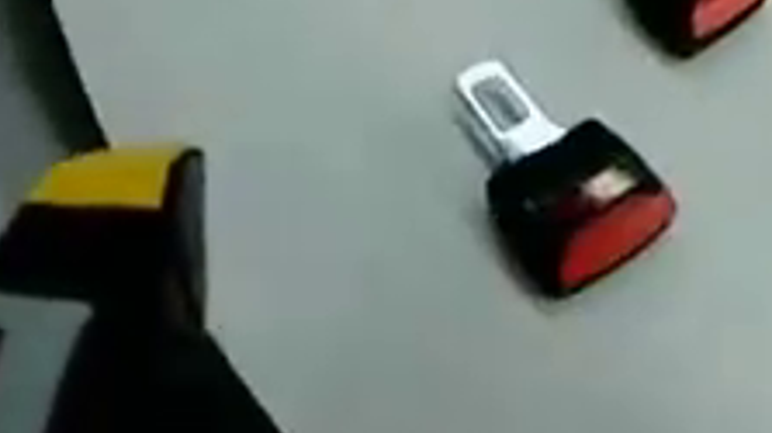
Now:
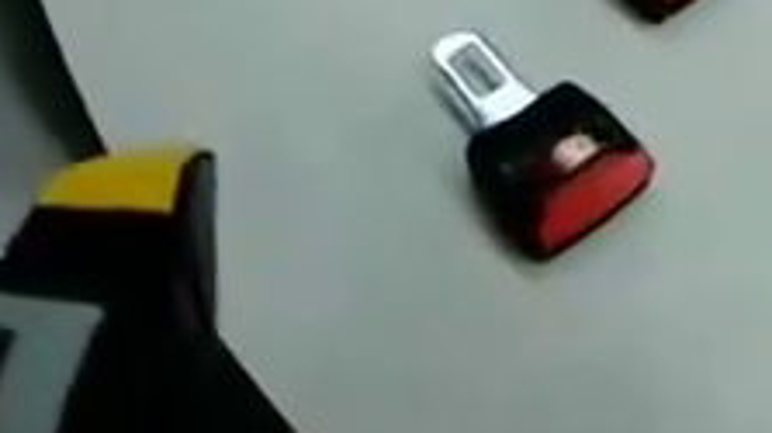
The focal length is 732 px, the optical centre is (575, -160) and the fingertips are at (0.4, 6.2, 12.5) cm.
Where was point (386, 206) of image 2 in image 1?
[402, 236]
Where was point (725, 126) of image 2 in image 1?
[751, 165]
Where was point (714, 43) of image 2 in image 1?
[742, 80]
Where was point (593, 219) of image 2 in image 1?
[614, 259]
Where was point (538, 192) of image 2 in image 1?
[560, 231]
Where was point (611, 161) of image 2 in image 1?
[633, 201]
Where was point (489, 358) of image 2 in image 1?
[504, 391]
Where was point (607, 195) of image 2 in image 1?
[628, 236]
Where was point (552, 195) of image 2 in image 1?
[573, 234]
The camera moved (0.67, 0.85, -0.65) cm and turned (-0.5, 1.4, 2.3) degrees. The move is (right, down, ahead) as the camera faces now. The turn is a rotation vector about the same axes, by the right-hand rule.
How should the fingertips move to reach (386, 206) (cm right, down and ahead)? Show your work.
In image 1: (402, 236)
Lens distortion: too large to triangulate
Depth ≈ 22.4 cm
Right of the camera ≈ -6.5 cm
Down from the camera ≈ 12.6 cm
Offset = (right, down, depth) − fingertips = (-6.5, 12.6, 22.4) − (0.4, 6.2, 12.5) = (-6.9, 6.4, 9.9) cm
Between the fingers? no
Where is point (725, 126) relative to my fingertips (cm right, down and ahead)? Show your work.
In image 1: (751, 165)
Lens distortion: too large to triangulate
Depth ≈ 26.0 cm
Right of the camera ≈ 5.7 cm
Down from the camera ≈ 10.9 cm
Offset = (right, down, depth) − fingertips = (5.7, 10.9, 26.0) − (0.4, 6.2, 12.5) = (5.3, 4.7, 13.5) cm
Between the fingers? no
